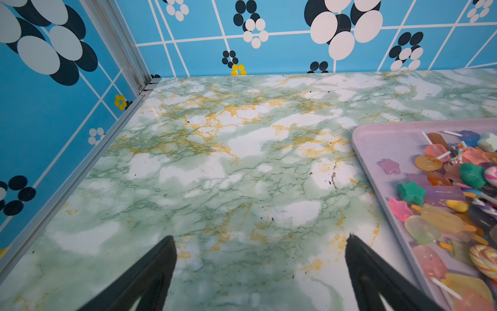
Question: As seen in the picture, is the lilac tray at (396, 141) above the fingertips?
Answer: yes

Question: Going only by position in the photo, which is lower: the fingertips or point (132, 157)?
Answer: the fingertips

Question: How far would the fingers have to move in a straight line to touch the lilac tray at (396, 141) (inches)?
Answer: approx 9.9 in

